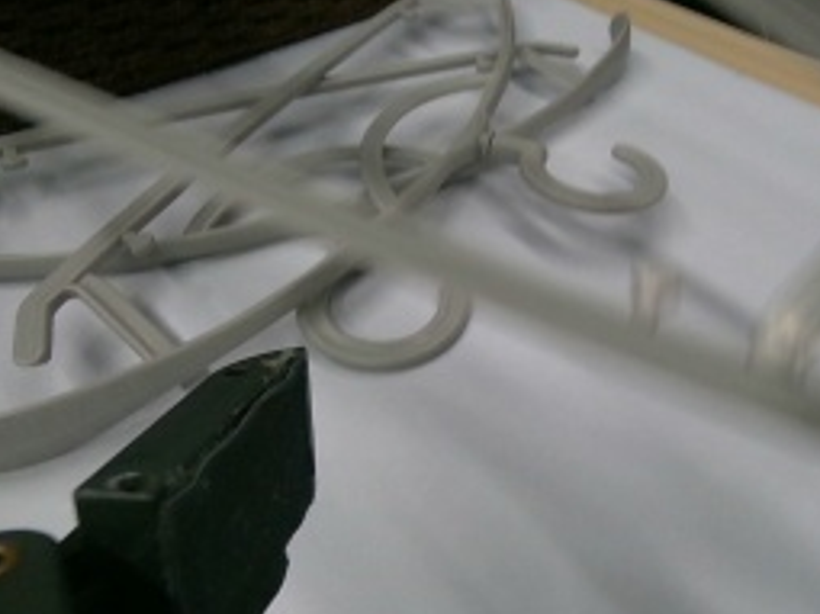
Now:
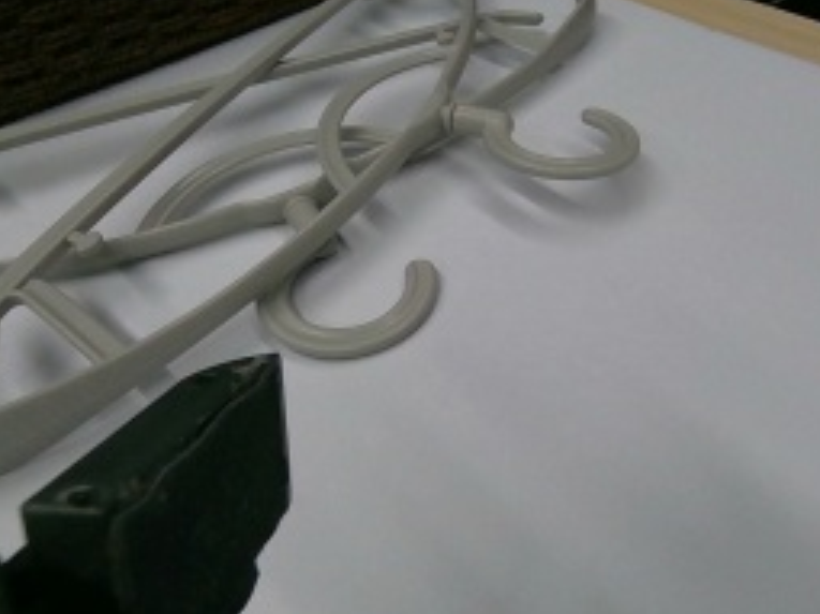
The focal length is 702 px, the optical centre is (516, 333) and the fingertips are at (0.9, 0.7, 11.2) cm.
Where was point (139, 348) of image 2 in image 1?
[186, 349]
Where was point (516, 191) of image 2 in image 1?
[546, 219]
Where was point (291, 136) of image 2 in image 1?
[334, 151]
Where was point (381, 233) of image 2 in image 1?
[416, 251]
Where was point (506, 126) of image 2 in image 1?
[540, 157]
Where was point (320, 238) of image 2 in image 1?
[360, 253]
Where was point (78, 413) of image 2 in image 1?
[127, 405]
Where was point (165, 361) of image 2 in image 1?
[208, 362]
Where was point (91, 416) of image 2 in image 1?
[138, 408]
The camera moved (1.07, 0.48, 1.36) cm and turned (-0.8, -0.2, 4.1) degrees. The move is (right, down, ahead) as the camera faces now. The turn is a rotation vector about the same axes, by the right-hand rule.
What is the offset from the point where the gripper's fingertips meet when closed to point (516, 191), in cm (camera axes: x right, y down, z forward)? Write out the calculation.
Match in image 1: (546, 219)
Lens distortion: small
With the camera's turn undone = (546, 219) rotated by (0.8, 0.2, -4.1) degrees = (540, 207)
Parallax in x = 540 - 516 = 24 px
Pixels from centre = 540 - 516 = 24 px
Depth = (focal length * move right - pixels from centre * move ahead) / parallax = (702 * 1.07 - 24 * 1.36) / 24 = (751.14 - 32.64) / 24 = 718.5 / 24 = 29.9 cm
Right of the camera = (x - centre x) * depth / focal length = (516 - 516) * 29.9 / 702 = 0.0 cm
Down from the camera = (y - centre y) * depth / focal length = (191 - 333) * 29.9 / 702 = -6.0 cm
Offset = (right, down, depth) - fingertips = (0.0, -6.0, 29.9) - (0.9, 0.7, 11.2) = (-0.9, -6.7, 18.7) cm
Between the fingers? no
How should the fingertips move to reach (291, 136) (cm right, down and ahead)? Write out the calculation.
Match in image 1: (334, 151)
Lens distortion: small
With the camera's turn undone = (334, 151) rotated by (0.8, 0.2, -4.1) degrees = (323, 154)
Parallax in x = 323 - 291 = 32 px
Pixels from centre = 323 - 516 = -193 px
Depth = (focal length * move right - pixels from centre * move ahead) / parallax = (702 * 1.07 - (-193) * 1.36) / 32 = (751.14 - (-262.48)) / 32 = 1013.62 / 32 = 31.7 cm
Right of the camera = (x - centre x) * depth / focal length = (291 - 516) * 31.7 / 702 = -10.2 cm
Down from the camera = (y - centre y) * depth / focal length = (136 - 333) * 31.7 / 702 = -8.9 cm
Offset = (right, down, depth) - fingertips = (-10.2, -8.9, 31.7) - (0.9, 0.7, 11.2) = (-11.1, -9.6, 20.5) cm
Between the fingers? no
